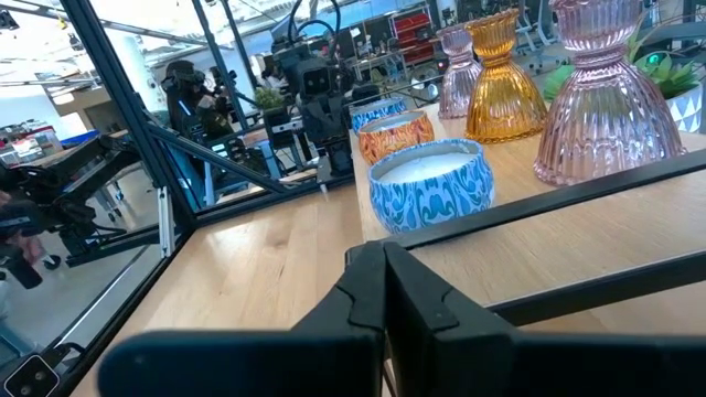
Prompt: What is the Euclidean distance between the spot at pixel 333,309 and the spot at pixel 115,49 (centimetres)? A rough figure will do. Digits only.
Response: 81

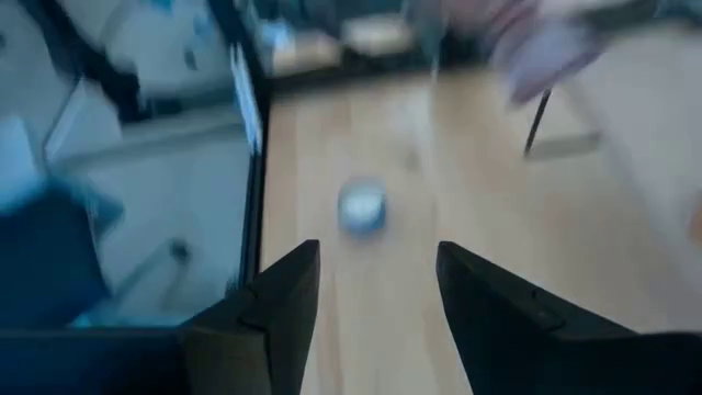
Prompt: What is the Euclidean distance between the spot at pixel 546,190 and the spot at pixel 303,333 (centimetres)? A rough figure will do. Digits only.
Response: 46

